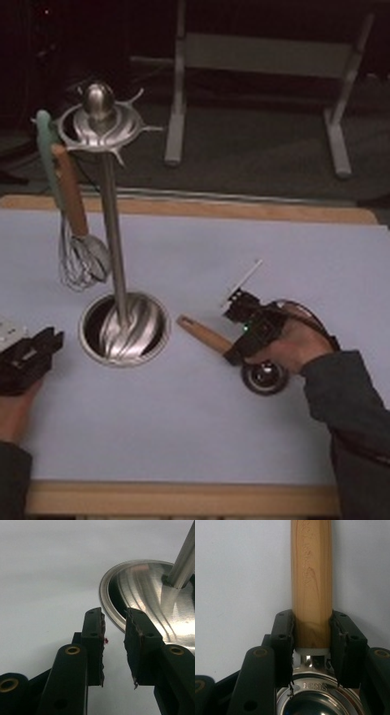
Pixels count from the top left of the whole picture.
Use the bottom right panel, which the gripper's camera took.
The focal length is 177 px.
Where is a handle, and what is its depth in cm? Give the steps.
Location: (312, 581)
Opposite edges: (292, 584), (331, 584)
Size in the image = 331 − 292 = 39 px
Physical size ≈ 2.0 cm
Depth = focal length × physical size ÷ size in the image = 177 × 2.0 ÷ 39 = 9.1 cm
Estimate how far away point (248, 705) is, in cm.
5.0
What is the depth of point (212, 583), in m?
0.121
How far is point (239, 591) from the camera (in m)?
0.118
